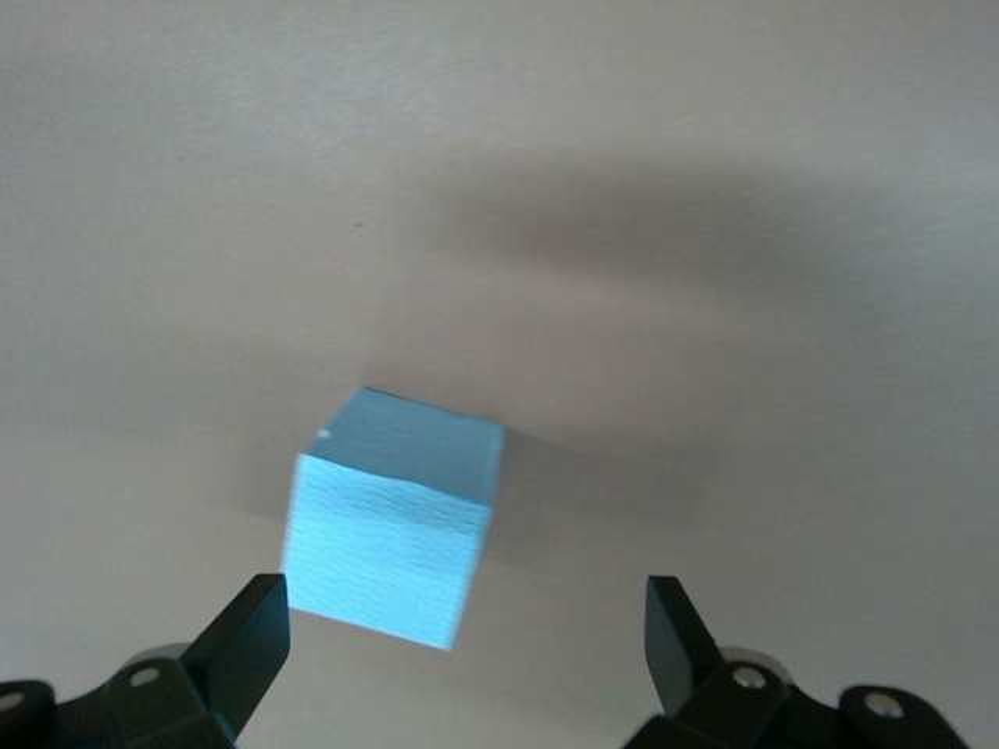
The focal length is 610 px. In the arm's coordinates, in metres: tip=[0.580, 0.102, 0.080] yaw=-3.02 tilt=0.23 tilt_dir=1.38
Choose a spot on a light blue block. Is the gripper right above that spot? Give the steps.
Light blue block: at (394, 518)
Where the gripper would land: (475, 562)
Gap right in the image ≈ -0.024 m
Gap up in the image ≈ 0.014 m
Image right, in the arm's axes = (cos(yaw), sin(yaw)) = (cos(-3.02), sin(-3.02)) = (-0.993, -0.121)
Image up, in the arm's axes = (-sin(yaw), cos(yaw)) = (0.121, -0.993)
Move = gap right × image right + gap up × image up = -0.024 × (-0.993, -0.121) + 0.014 × (0.121, -0.993) = (0.026, -0.011) m
Target = tip + move = (0.580, 0.102) + (0.026, -0.011) = (0.606, 0.091) m
Length of the move = √(0.026² + (-0.011)²) = 0.028 m
Lined up (within 0.02 m)? 0.028 ≥ 0.02, so no
